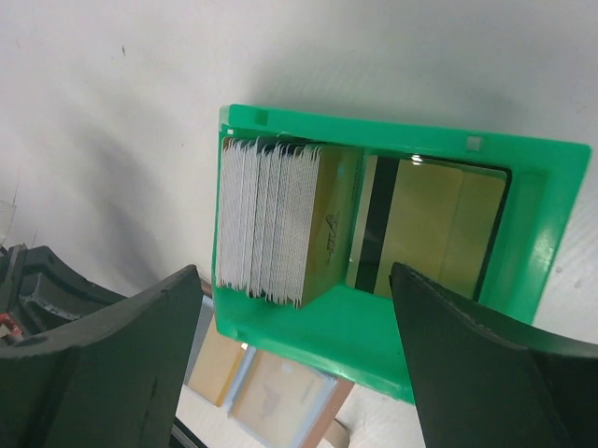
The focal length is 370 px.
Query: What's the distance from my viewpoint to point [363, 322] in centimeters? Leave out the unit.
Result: 20
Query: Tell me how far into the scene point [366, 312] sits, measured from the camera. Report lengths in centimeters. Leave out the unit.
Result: 21
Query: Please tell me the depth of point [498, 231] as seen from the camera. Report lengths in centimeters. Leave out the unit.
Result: 20
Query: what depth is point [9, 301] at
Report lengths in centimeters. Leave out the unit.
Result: 21
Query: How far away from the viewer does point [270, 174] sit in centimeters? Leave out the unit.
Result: 19
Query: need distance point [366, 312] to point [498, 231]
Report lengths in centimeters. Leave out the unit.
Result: 9
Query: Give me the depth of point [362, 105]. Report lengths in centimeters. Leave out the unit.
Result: 22
